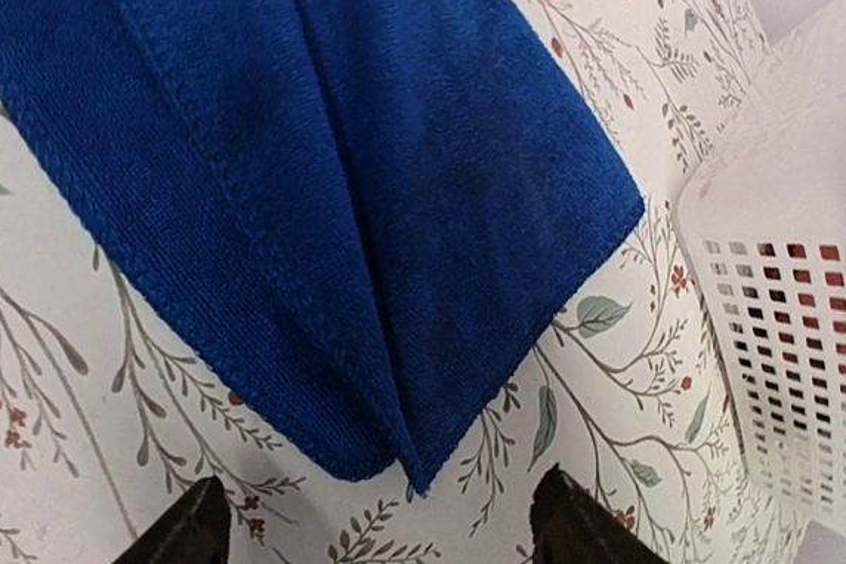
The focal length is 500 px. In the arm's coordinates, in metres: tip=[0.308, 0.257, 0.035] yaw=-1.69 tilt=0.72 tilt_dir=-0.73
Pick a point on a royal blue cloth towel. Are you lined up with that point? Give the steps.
Royal blue cloth towel: at (286, 95)
Going straight down, the gripper lands at: (335, 469)
Offset right in the picture ≈ -0.014 m
Offset up in the picture ≈ 0.091 m
Picture right, in the arm's axes = (cos(yaw), sin(yaw)) = (cos(-1.69), sin(-1.69)) = (-0.119, -0.993)
Picture up, in the arm's axes = (-sin(yaw), cos(yaw)) = (0.993, -0.119)
Move = offset right × picture right + offset up × picture up = -0.014 × (-0.119, -0.993) + 0.091 × (0.993, -0.119) = (0.092, 0.003) m
New position = tip + move = (0.308, 0.257) + (0.092, 0.003) = (0.400, 0.260) m
Length of the move = √(0.092² + 0.003²) = 0.092 m
Lined up (within 0.02 m)? 0.092 ≥ 0.02, so no
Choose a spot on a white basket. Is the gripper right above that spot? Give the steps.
White basket: at (762, 209)
Going straight down, the gripper lands at: (335, 469)
Offset right in the picture ≈ 0.139 m
Offset up in the picture ≈ 0.067 m
Picture right, in the arm's axes = (cos(yaw), sin(yaw)) = (cos(-1.69), sin(-1.69)) = (-0.119, -0.993)
Picture up, in the arm's axes = (-sin(yaw), cos(yaw)) = (0.993, -0.119)
Move = offset right × picture right + offset up × picture up = 0.139 × (-0.119, -0.993) + 0.067 × (0.993, -0.119) = (0.050, -0.146) m
New position = tip + move = (0.308, 0.257) + (0.050, -0.146) = (0.358, 0.111) m
Length of the move = √(0.050² + (-0.146)²) = 0.154 m
Lined up (within 0.02 m)? 0.154 ≥ 0.02, so no
